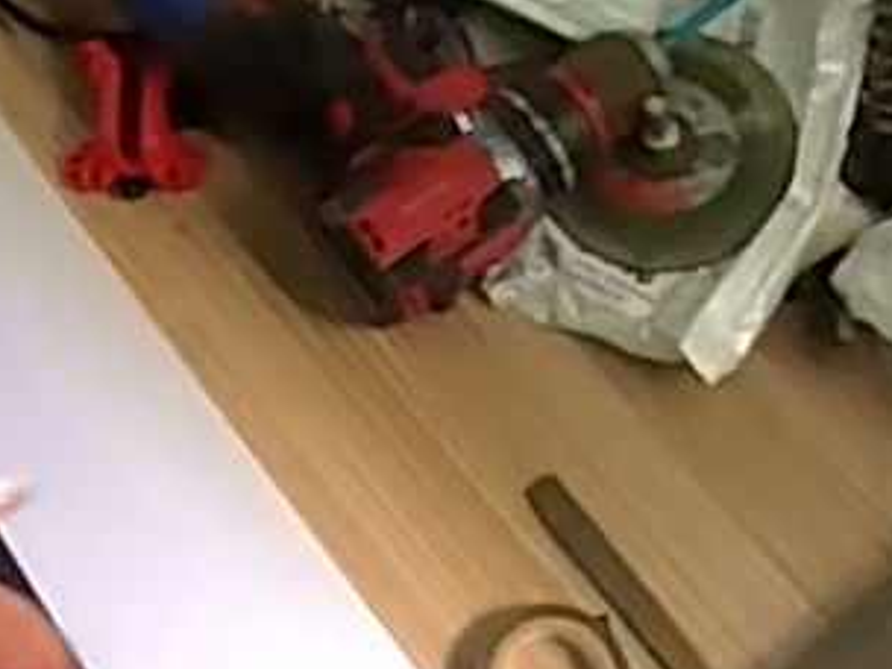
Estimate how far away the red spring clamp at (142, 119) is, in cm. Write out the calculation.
Endpoints: (132, 42), (132, 200)
Actual size ≈ 6.6 cm
Apparent size = 200 - 42 = 158 px
Focal length ≈ 1660 px
Depth = focal length · actual size / apparent size = 1660 · 6.6 / 158 = 69.3 cm
